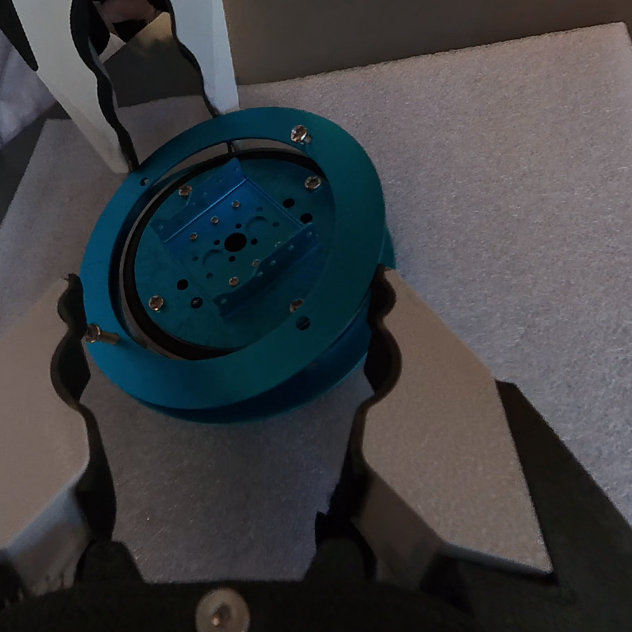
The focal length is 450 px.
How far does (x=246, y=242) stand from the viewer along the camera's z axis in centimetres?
15.6

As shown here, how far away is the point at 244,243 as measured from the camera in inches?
6.18

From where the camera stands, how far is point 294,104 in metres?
0.212

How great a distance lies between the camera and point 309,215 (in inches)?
6.33

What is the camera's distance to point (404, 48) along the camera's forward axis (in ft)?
0.710

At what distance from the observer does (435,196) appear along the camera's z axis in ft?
0.587

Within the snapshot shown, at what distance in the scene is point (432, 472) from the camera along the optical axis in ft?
0.249

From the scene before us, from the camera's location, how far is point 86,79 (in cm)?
16.8

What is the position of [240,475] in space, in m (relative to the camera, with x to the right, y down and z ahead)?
(-0.027, 0.053, 0.146)

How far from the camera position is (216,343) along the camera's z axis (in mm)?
143

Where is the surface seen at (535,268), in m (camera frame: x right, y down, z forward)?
(0.067, -0.016, 0.162)

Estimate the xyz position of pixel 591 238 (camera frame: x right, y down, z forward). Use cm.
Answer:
(8.4, -2.5, 16.4)

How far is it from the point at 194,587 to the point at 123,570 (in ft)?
0.036

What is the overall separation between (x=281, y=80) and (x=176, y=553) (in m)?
0.213
